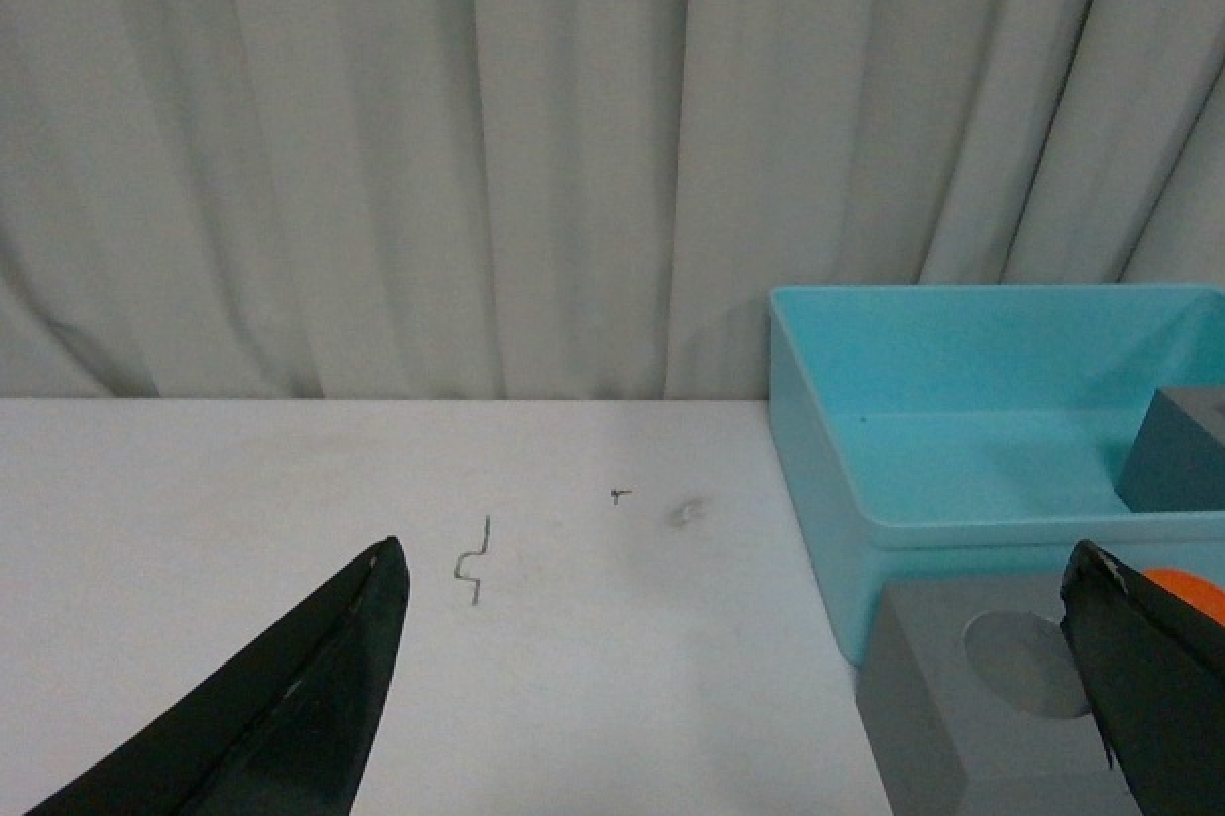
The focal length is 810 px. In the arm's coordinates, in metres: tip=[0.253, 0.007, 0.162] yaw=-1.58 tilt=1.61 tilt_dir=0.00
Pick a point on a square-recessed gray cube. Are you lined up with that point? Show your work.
Square-recessed gray cube: pixel (1213, 447)
Going straight down, the gripper lands: below the picture
Error right in the picture ≈ 0.300 m
Error up in the picture ≈ 0.282 m
Picture right, in the arm's axes = (cos(yaw), sin(yaw)) = (cos(-1.58), sin(-1.58)) = (-0.009, -1.000)
Picture up, in the arm's axes = (-sin(yaw), cos(yaw)) = (1.000, -0.009)
Move = error right * picture right + error up * picture up = 0.300 * (-0.009, -1.000) + 0.282 * (1.000, -0.009) = (0.279, -0.303) m
New position = tip + move = (0.253, 0.007) + (0.279, -0.303) = (0.532, -0.296) m
Distance to move = sqrt(0.279^2 + (-0.303)^2) = 0.412 m
Lined up (within 0.02 m)? 0.412 >= 0.02, so no
